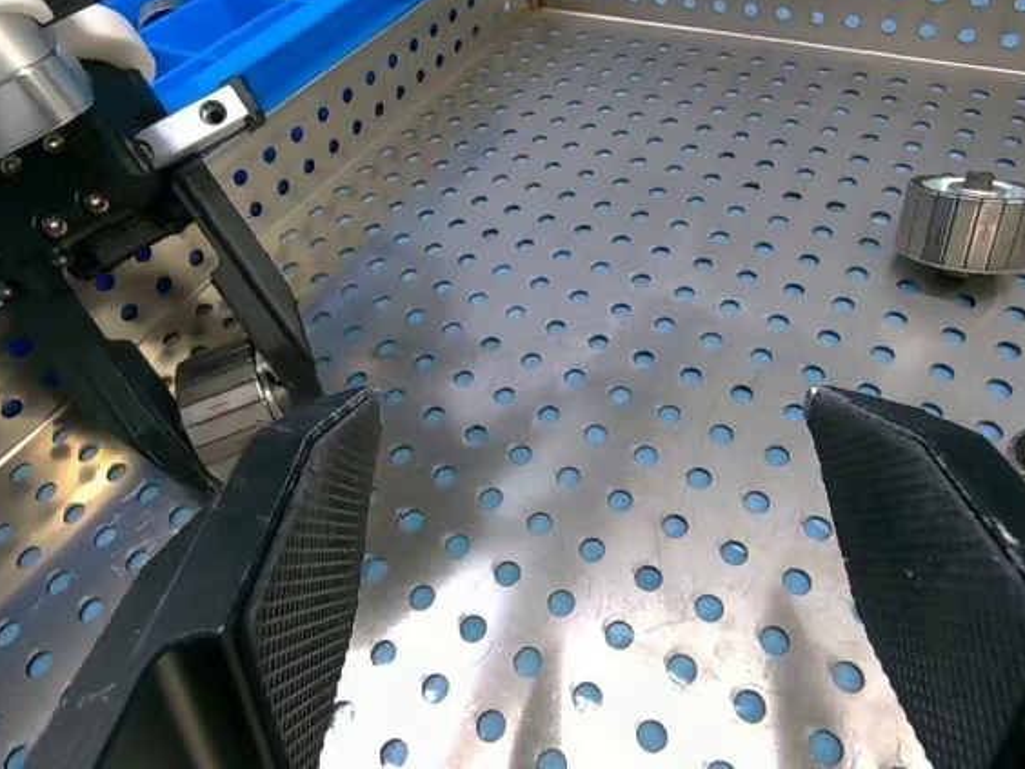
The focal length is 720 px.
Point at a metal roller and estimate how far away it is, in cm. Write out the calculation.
Pixel: (976, 222)
Opposite edges: (954, 273), (985, 173)
Size in pixels = sqrt((985 - 954)**2 + (273 - 173)**2) = 105 px
Physical size ~ 3.1 cm
Distance = focal length * physical size / size in pixels = 720 * 3.1 / 105 = 21.3 cm
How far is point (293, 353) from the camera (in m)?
0.199
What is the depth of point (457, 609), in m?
0.180
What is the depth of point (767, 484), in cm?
19.0
